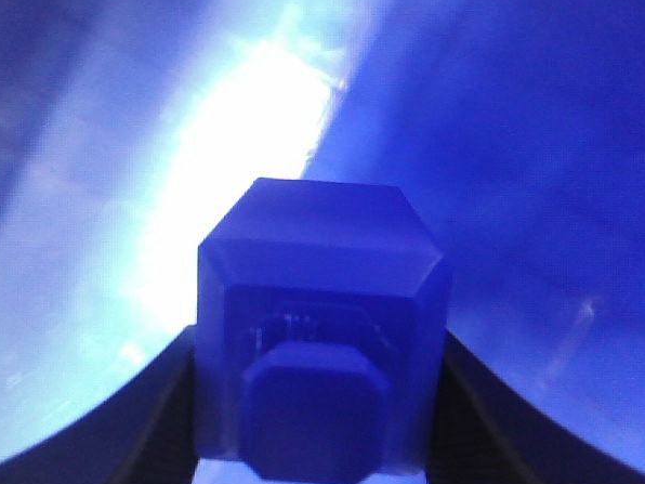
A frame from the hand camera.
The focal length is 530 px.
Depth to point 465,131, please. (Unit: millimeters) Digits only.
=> 222
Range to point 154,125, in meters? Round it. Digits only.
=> 0.24
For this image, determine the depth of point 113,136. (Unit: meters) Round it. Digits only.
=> 0.25
